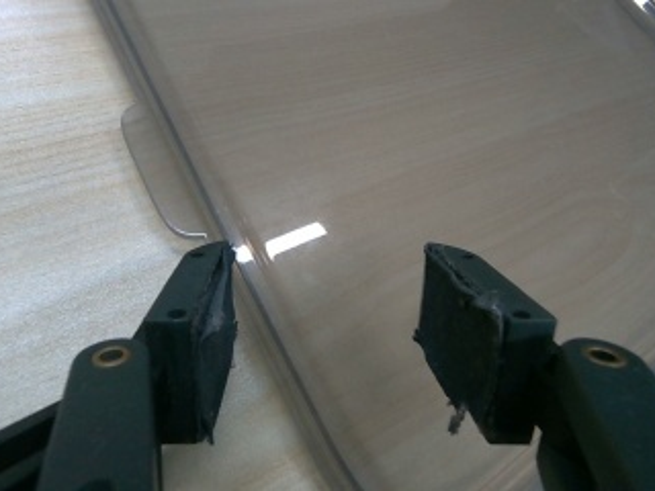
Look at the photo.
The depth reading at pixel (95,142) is four inches.
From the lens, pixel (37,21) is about five inches away.
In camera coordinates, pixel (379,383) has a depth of four inches.
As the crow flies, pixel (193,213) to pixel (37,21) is three inches.
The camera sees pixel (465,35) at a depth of eight inches.
